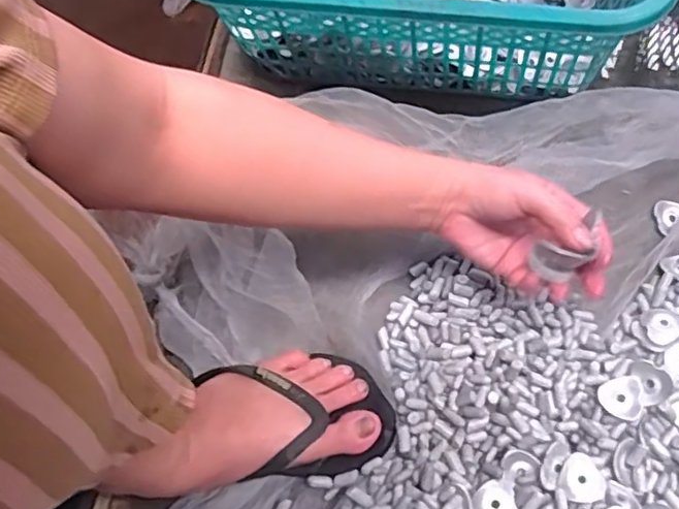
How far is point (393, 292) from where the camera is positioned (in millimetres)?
557

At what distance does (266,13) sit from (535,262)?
319 mm

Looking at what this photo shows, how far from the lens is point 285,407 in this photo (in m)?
0.493

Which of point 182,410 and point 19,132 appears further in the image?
point 182,410

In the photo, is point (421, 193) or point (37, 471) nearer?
point (37, 471)

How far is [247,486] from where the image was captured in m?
0.509

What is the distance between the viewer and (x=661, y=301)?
505 mm

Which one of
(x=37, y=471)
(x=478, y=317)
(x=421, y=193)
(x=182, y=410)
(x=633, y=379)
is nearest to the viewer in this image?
(x=37, y=471)

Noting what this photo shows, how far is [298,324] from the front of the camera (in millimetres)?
528

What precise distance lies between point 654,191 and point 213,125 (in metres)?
0.412

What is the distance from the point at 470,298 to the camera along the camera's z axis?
0.528 meters

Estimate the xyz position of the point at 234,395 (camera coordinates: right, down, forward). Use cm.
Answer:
(-7.4, 10.7, 49.5)

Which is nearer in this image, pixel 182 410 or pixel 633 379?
pixel 182 410

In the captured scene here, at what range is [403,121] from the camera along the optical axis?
551 mm

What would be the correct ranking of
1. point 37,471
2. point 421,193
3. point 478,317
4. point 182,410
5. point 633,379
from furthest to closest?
point 478,317
point 633,379
point 421,193
point 182,410
point 37,471

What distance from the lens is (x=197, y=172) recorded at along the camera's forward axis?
379 millimetres

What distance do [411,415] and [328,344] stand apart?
91 mm

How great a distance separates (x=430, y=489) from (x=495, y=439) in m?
0.064

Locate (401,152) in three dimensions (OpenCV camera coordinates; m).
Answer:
(0.046, -0.070, 0.426)

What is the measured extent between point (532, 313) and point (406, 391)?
4.97 inches

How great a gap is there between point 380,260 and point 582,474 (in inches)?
9.52

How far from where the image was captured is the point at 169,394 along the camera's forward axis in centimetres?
35.2

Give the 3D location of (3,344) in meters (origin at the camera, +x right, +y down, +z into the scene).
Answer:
(-0.099, 0.027, 0.211)
